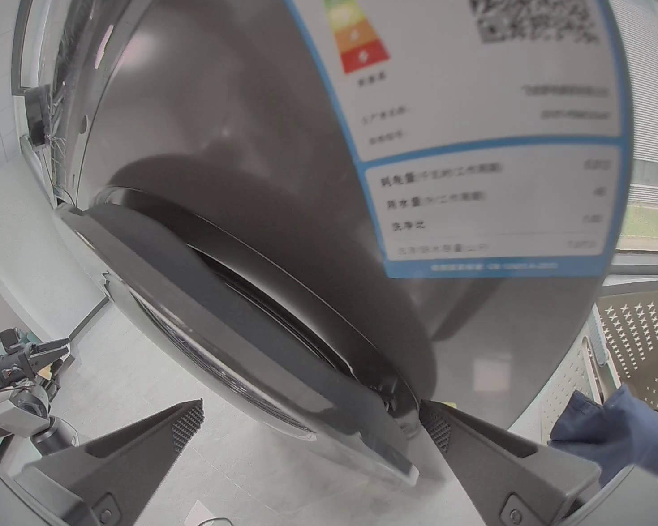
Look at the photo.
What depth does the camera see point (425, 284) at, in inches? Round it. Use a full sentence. Relative to the camera, point (425, 284) sits at a depth of 3 in.
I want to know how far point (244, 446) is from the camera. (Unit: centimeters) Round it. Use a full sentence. Relative to the camera, point (244, 446) sits at a depth of 56 cm.
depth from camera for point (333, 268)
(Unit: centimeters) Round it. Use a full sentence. From the lens, point (333, 268) is about 9 cm away.
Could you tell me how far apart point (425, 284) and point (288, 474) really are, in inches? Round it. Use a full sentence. Going straight from point (425, 284) to point (288, 474) covers 27 in.
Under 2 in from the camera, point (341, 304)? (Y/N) N
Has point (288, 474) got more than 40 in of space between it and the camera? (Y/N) N
